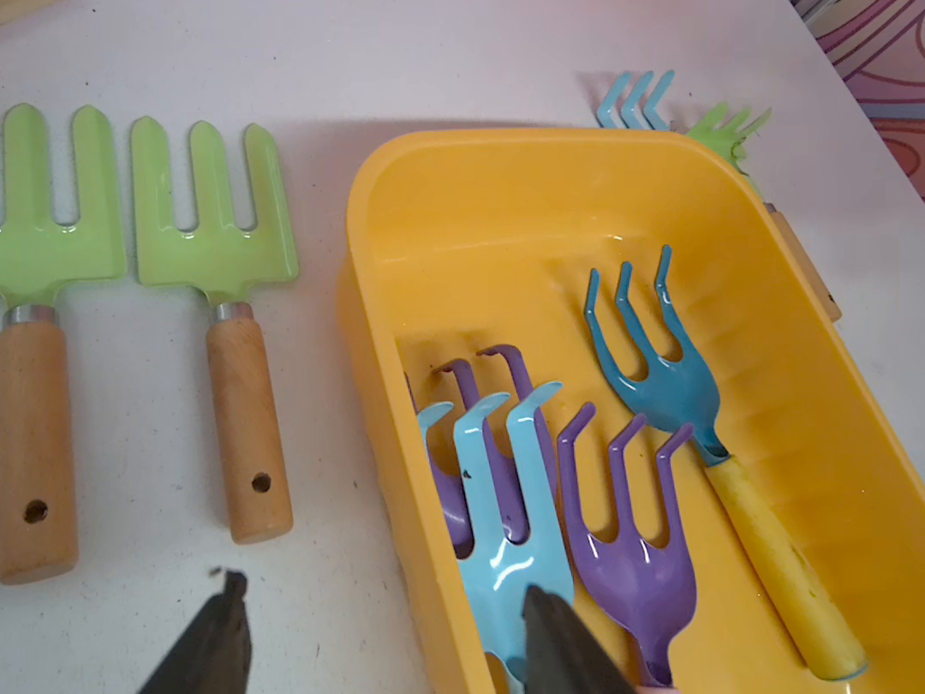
To reach the green hand rake at x=21, y=258, how far do I go left or right, up or down, forward or back?
[a] 14 centimetres to the left, 0 centimetres up, 15 centimetres forward
[b] 14 centimetres to the right, 0 centimetres up, 15 centimetres forward
[a]
